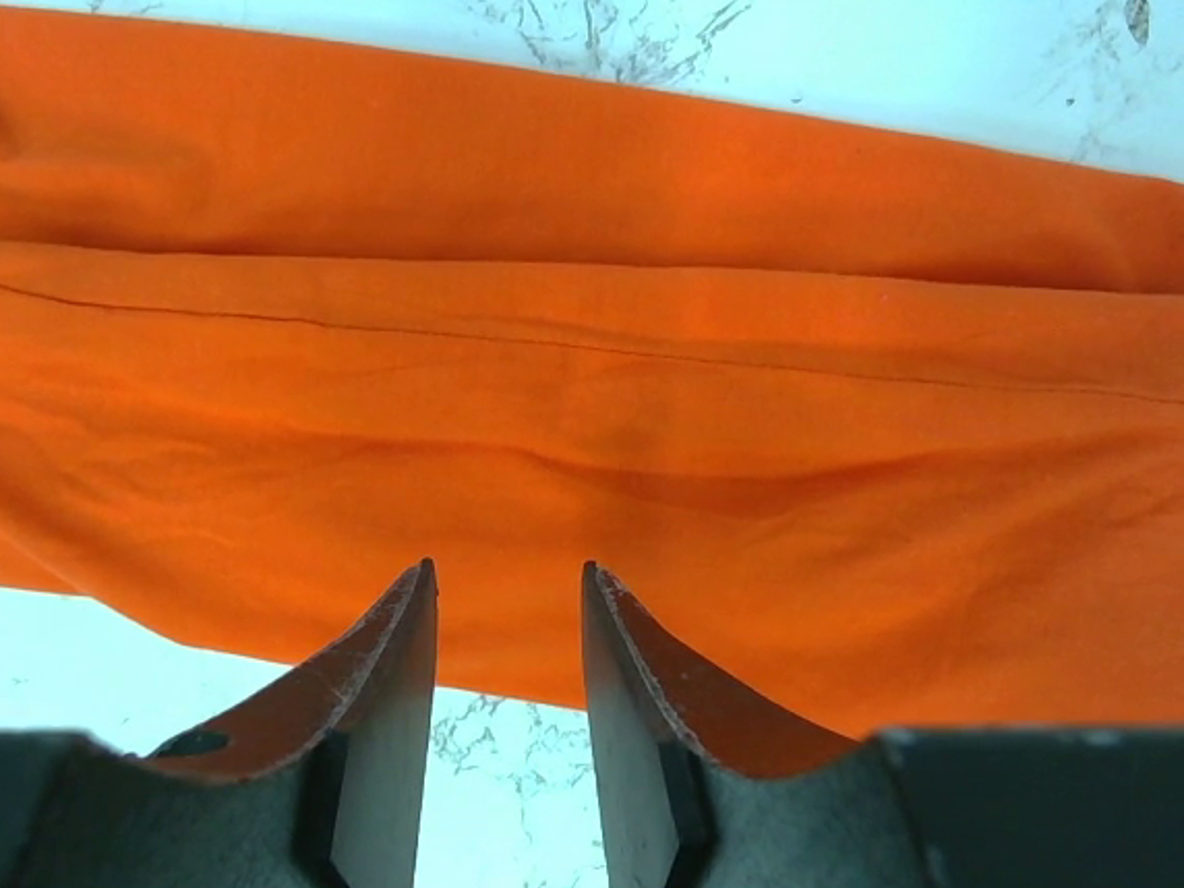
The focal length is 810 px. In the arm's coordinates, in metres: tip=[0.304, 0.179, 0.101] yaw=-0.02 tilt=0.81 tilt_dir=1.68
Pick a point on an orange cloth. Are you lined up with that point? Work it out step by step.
Orange cloth: pixel (247, 321)
Going straight down, the gripper lands at: (545, 533)
Error right in the image: about -0.075 m
Error up in the image: about 0.057 m
Image right, in the arm's axes = (cos(yaw), sin(yaw)) = (cos(-0.02), sin(-0.02)) = (1.000, -0.020)
Image up, in the arm's axes = (-sin(yaw), cos(yaw)) = (0.020, 1.000)
Move = error right * image right + error up * image up = -0.075 * (1.000, -0.020) + 0.057 * (0.020, 1.000) = (-0.074, 0.059) m
Goal = tip + move = (0.304, 0.179) + (-0.074, 0.059) = (0.230, 0.238) m
Length of the move = sqrt((-0.074)^2 + 0.059^2) = 0.095 m
Lined up (within 0.02 m)? 0.095 >= 0.02, so no
